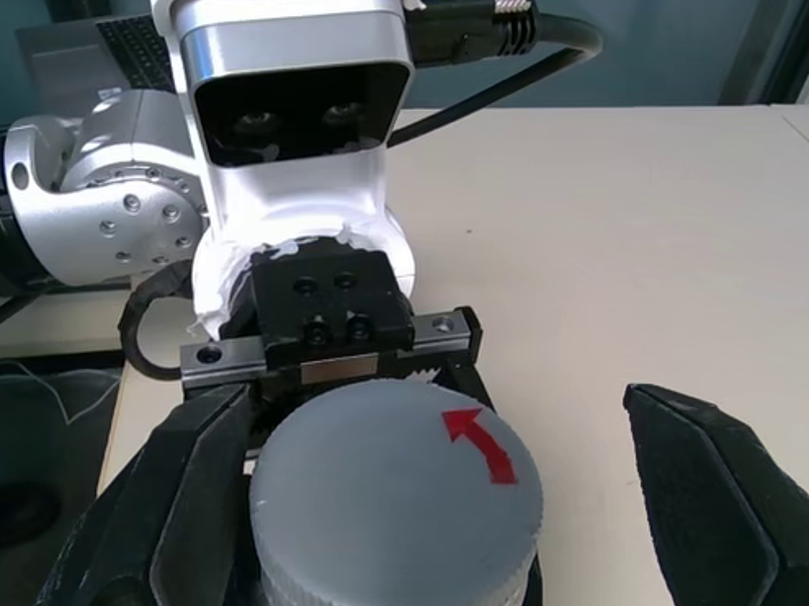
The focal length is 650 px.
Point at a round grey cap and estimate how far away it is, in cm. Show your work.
Pixel: (396, 500)
Edge pixels: (252, 513), (541, 513)
Size in pixels = 541 − 252 = 289 px
Real size ≈ 4.6 cm
Depth = focal length × real size / size in pixels = 650 × 4.6 / 289 = 10.3 cm
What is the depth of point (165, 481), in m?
0.088
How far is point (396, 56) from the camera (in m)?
0.140
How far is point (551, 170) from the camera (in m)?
0.588
